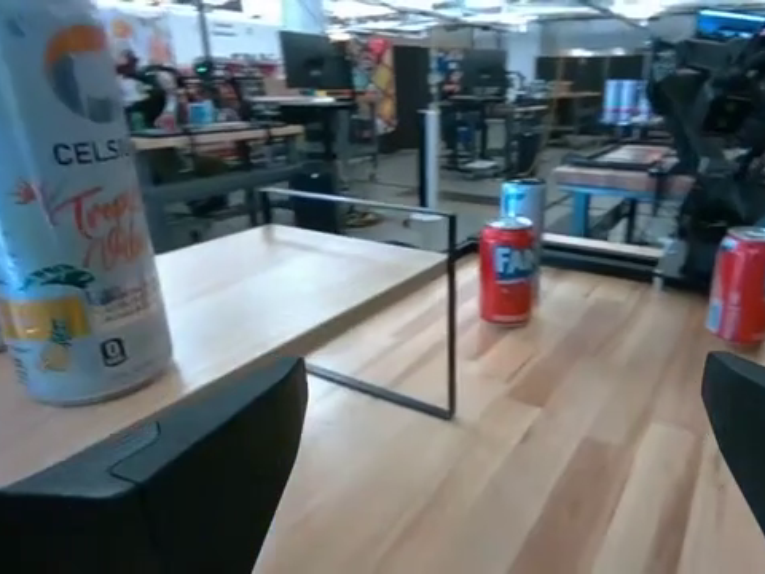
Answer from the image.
gap fingertips the tall pale can seen at column 80, row 209: 0.169m
